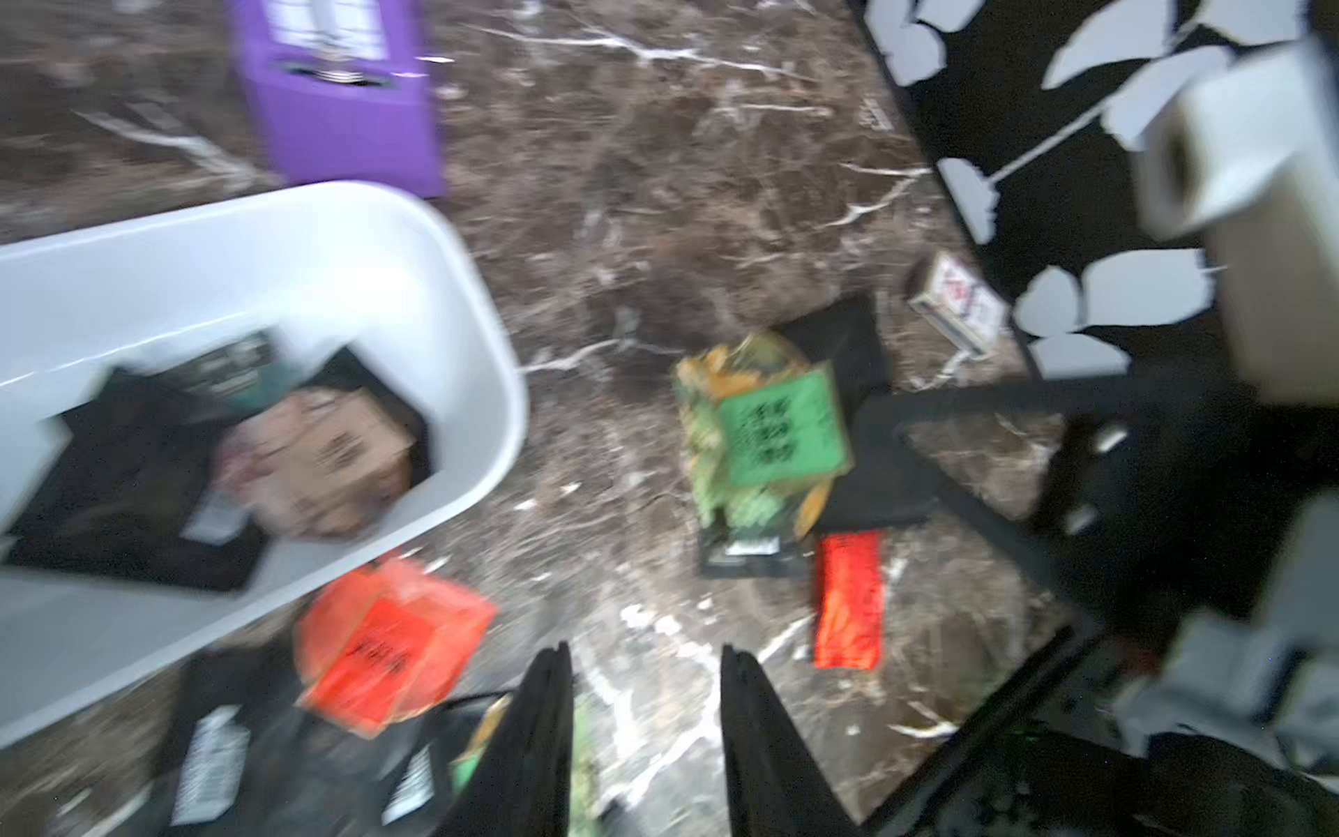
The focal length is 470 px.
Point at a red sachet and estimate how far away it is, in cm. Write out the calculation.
Pixel: (391, 653)
Edge pixels: (312, 606), (454, 685)
Size in pixels = sqrt((454 - 312)^2 + (685 - 606)^2) = 162 px
True size ≈ 7.9 cm
Distance from the camera = focal length * true size / size in pixels = 470 * 7.9 / 162 = 22.9 cm
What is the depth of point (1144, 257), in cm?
44.2
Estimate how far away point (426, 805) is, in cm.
22.0
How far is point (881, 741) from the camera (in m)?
0.322
